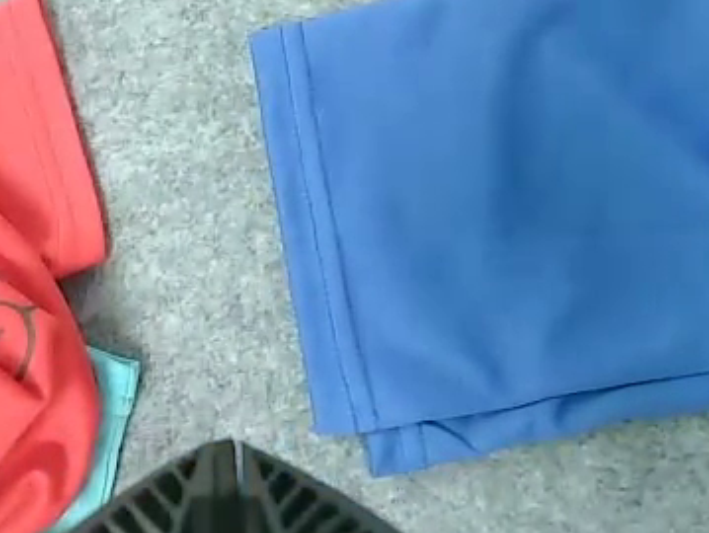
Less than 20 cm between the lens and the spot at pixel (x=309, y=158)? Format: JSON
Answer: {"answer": false}
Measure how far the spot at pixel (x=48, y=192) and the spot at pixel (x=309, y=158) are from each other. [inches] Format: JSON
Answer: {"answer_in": 3.3}
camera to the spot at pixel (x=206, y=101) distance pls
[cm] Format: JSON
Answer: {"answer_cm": 28.7}
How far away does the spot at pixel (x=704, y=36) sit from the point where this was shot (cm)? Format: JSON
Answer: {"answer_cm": 27.3}
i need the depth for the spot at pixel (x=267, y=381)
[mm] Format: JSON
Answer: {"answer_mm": 272}
